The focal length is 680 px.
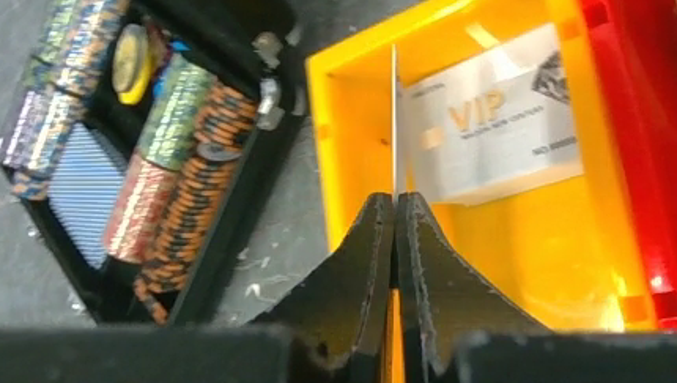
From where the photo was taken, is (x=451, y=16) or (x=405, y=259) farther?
(x=451, y=16)

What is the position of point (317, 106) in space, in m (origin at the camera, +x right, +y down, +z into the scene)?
(-0.008, -0.036, 0.285)

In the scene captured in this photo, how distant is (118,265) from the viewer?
0.484 m

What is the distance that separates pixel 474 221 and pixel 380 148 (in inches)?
2.31

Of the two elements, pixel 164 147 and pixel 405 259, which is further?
pixel 164 147

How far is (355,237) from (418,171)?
0.189 meters

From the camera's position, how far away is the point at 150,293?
42.8 centimetres

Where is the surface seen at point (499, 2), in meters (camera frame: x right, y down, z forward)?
(0.059, -0.069, 0.239)

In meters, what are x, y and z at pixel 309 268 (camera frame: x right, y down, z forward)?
(-0.015, 0.043, 0.392)

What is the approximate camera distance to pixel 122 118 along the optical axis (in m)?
0.514

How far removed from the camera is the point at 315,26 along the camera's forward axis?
0.405 meters

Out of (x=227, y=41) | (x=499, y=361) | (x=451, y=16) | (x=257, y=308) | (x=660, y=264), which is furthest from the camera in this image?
(x=257, y=308)

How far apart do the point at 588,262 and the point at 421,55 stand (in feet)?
0.360

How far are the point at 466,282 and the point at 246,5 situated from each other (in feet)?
0.875

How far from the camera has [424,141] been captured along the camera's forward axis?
299mm

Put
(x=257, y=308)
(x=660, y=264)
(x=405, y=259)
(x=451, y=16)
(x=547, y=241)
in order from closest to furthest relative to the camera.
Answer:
(x=405, y=259) → (x=660, y=264) → (x=451, y=16) → (x=547, y=241) → (x=257, y=308)

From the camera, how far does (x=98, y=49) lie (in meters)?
0.516

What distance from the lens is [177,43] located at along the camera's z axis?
17.92 inches

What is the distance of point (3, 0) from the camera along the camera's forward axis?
73.4 centimetres

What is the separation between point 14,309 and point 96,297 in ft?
0.689

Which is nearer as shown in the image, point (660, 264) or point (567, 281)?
point (660, 264)

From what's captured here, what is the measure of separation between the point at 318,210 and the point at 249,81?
0.082 meters

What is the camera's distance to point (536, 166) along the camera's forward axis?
261 millimetres
